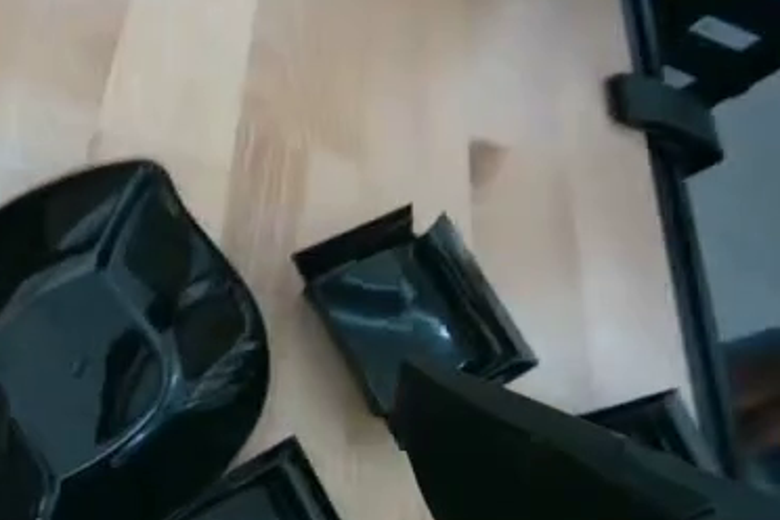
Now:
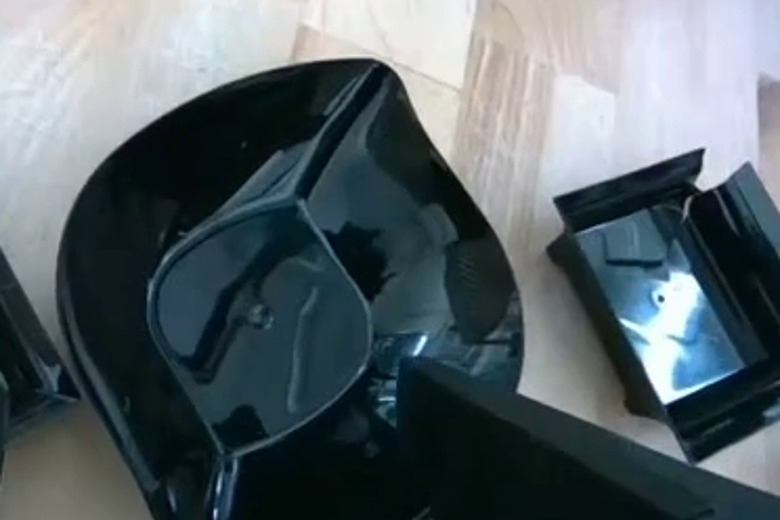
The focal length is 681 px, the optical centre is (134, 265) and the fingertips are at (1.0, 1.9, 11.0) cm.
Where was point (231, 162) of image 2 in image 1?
[37, 252]
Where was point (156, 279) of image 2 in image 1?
out of view
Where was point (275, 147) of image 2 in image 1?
[72, 238]
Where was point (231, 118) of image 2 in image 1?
[36, 218]
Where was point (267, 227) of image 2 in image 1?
[76, 294]
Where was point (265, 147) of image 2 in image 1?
[64, 239]
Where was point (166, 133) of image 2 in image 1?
out of view
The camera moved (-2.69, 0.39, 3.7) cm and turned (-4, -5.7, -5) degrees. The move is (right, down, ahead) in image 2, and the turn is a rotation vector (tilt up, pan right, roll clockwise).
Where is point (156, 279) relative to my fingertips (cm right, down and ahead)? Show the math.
Same point in image 1: out of view, so can't triangulate
Depth ≈ 11.7 cm
Right of the camera = (x − centre x) × depth ÷ focal length = (156 − 134) × 11.7 ÷ 681 = 0.4 cm
Down from the camera = (y − centre y) × depth ÷ focal length = (279 − 265) × 11.7 ÷ 681 = 0.2 cm
From the fingertips = (right, down, depth) − fingertips = (0.4, 0.2, 11.7) − (1.0, 1.9, 11.0) = (-0.6, -1.7, 0.7) cm
Would the fingertips close on that exact spot? maybe
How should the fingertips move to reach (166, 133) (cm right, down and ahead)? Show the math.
Same point in image 1: out of view, so can't triangulate
Depth ≈ 12.1 cm
Right of the camera = (x − centre x) × depth ÷ focal length = (166 − 134) × 12.1 ÷ 681 = 0.6 cm
Down from the camera = (y − centre y) × depth ÷ focal length = (133 − 265) × 12.1 ÷ 681 = -2.3 cm
From the fingertips = (right, down, depth) − fingertips = (0.6, -2.3, 12.1) − (1.0, 1.9, 11.0) = (-0.4, -4.2, 1.1) cm
Would the fingertips close on that exact spot? no
